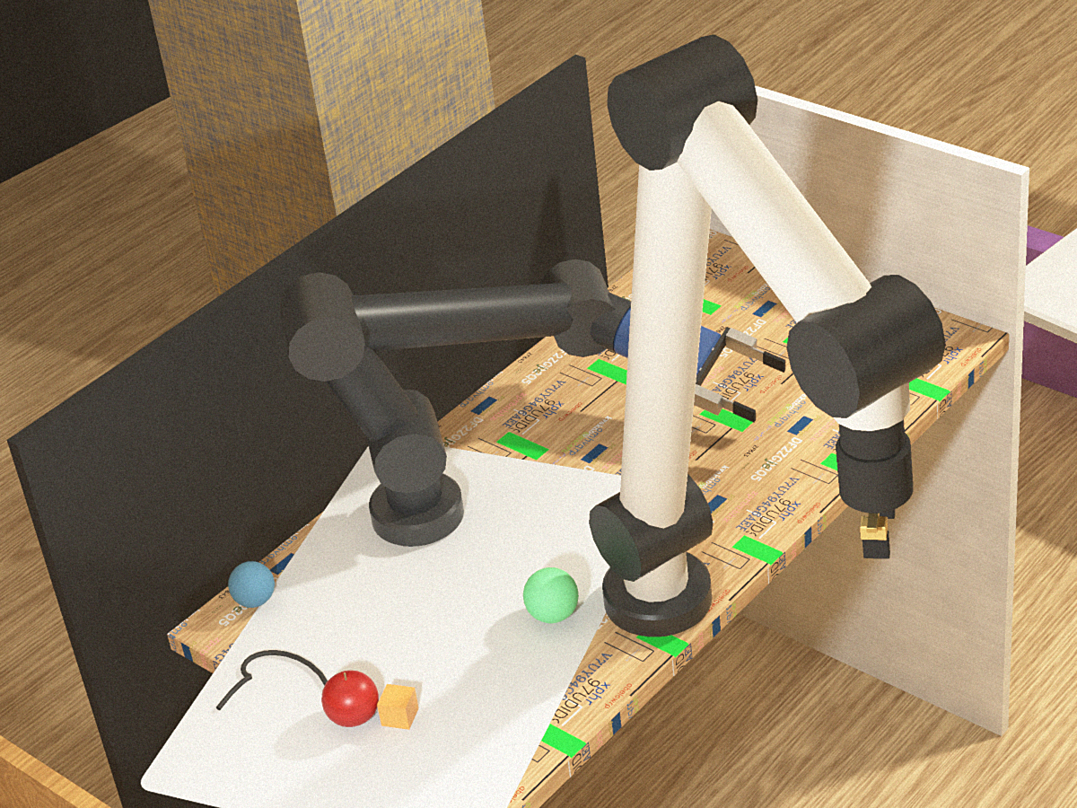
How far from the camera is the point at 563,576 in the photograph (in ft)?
8.583

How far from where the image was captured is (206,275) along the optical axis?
4.777m

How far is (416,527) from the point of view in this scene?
276.2cm

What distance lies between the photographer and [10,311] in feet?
15.562

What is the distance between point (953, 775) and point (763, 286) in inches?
33.52

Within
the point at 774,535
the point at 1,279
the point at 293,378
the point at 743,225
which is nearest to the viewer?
the point at 743,225

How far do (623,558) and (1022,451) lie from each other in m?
1.669

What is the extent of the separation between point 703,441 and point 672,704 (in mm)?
838

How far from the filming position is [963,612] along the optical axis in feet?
11.088

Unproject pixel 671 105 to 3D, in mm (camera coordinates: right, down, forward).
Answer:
(125, -280, 2072)

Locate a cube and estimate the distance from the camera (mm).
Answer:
(398, 707), 2510 mm

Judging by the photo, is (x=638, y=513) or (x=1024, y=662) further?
(x=1024, y=662)

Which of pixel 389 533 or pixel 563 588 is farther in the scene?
pixel 389 533

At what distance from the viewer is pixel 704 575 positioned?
2.633 m

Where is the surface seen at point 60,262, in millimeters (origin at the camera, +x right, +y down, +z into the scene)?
(-1058, -313, 4879)

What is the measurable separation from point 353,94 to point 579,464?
1273mm

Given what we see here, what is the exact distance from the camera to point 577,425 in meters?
2.948

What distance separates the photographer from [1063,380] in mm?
4126
